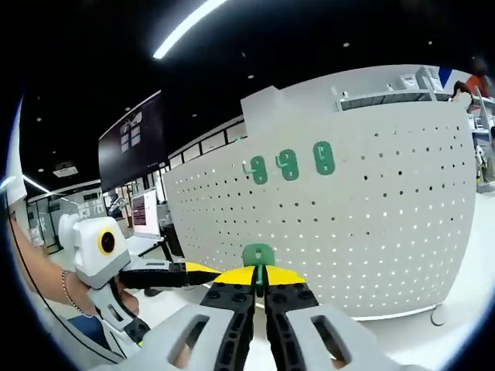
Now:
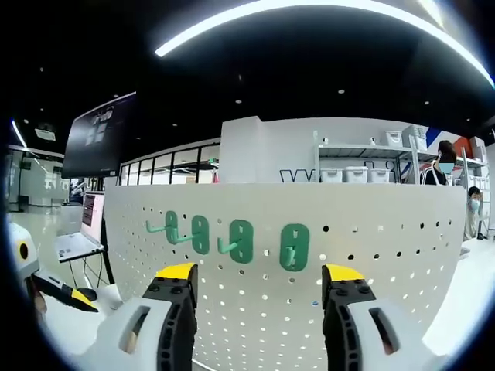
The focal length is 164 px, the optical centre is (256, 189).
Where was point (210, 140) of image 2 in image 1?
[234, 119]
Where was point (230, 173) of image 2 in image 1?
hidden
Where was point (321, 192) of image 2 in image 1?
[364, 111]
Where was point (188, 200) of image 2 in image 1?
[269, 142]
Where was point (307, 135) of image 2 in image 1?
[326, 93]
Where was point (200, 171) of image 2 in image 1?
hidden
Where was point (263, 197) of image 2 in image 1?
[329, 122]
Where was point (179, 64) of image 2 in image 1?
[179, 60]
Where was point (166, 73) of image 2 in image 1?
[170, 72]
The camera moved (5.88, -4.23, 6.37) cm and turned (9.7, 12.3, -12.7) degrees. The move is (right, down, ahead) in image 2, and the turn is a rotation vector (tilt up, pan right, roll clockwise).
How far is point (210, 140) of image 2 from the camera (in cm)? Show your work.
Match in image 1: (234, 119)
Lens distortion: too large to triangulate
Estimated depth: about 357.9 cm
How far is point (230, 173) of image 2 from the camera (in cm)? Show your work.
Match in image 1: hidden, so can't triangulate
Estimated depth: about 279.8 cm
